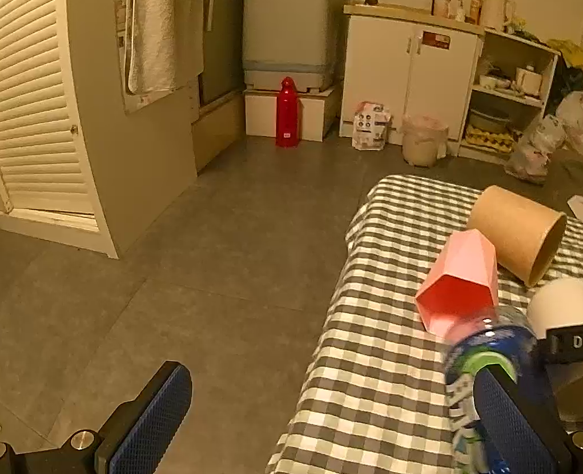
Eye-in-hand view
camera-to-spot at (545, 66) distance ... 151 cm
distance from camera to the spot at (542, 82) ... 155 cm
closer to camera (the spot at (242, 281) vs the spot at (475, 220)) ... the spot at (475, 220)
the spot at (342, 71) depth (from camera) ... 194 cm
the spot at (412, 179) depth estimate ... 49 cm
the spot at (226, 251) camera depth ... 117 cm
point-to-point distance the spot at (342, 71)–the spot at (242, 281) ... 151 cm
